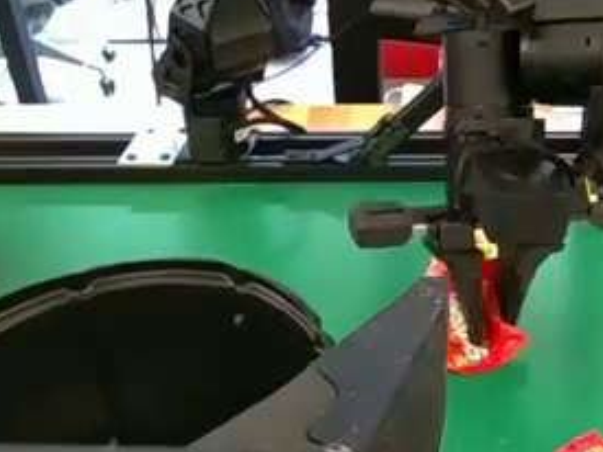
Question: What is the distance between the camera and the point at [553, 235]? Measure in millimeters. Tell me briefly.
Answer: The depth of the point at [553, 235] is 381mm.

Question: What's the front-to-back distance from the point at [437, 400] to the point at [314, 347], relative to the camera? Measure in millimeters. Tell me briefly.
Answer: How much farther the point at [314, 347] is than the point at [437, 400] from the camera: 209mm.

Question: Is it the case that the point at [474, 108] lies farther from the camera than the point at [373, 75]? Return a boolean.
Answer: False

